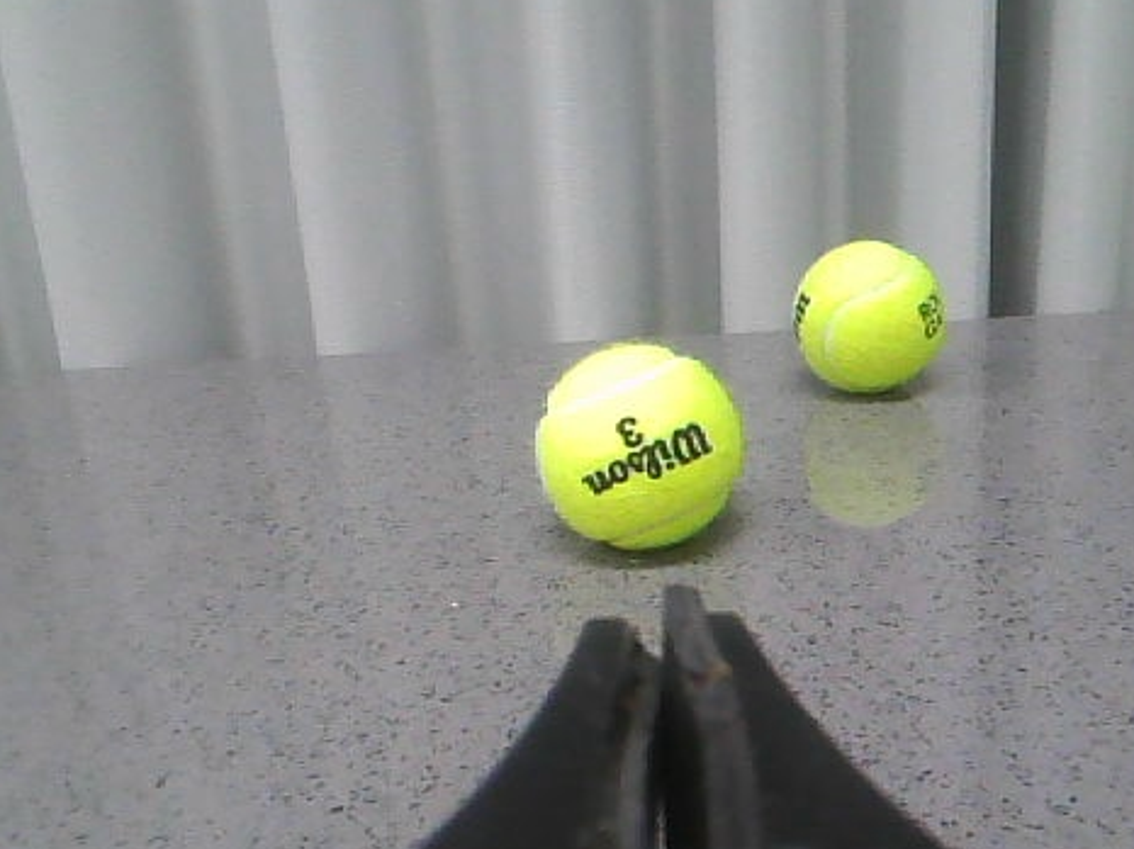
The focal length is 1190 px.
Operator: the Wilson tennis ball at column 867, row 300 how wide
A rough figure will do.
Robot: 64 mm.
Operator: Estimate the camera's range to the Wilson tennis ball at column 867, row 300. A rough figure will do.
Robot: 510 mm.
